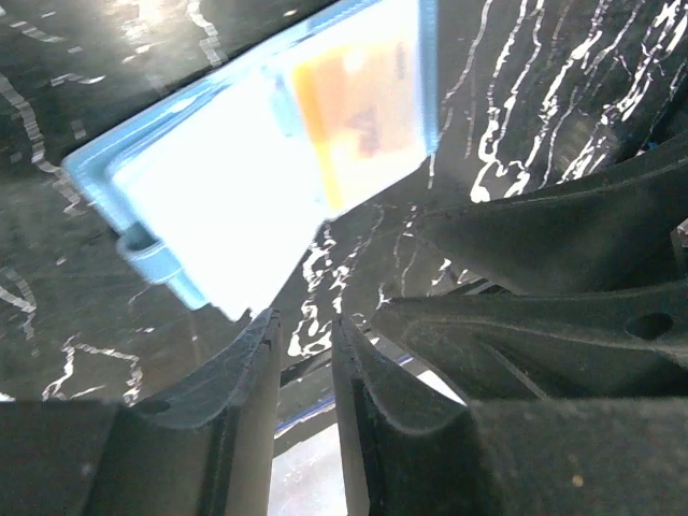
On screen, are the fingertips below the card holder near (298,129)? yes
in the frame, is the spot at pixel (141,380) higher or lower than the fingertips lower
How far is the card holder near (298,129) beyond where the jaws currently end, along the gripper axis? roughly 8.4cm
